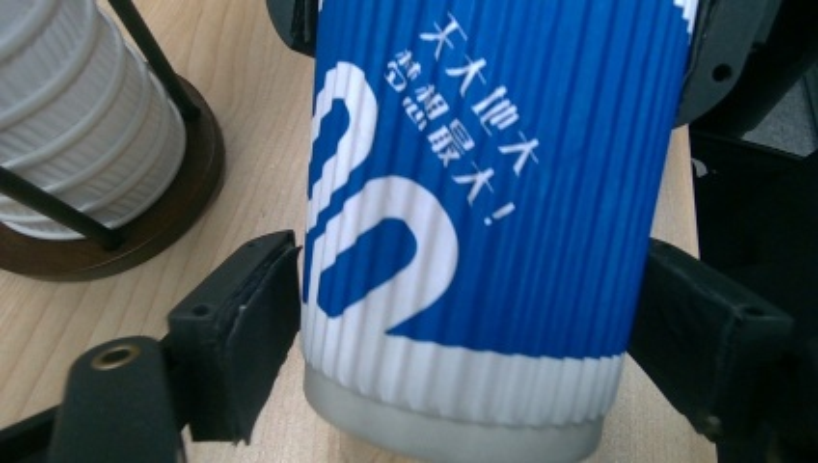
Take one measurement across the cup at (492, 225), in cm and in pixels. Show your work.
Actual size ~ 5.1 cm
Edge pixels: (308, 213), (647, 236)
Apparent size = sqrt((647 - 308)**2 + (236 - 213)**2) = 340 px
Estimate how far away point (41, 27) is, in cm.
10.8
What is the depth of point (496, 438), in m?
0.058
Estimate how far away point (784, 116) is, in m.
1.106
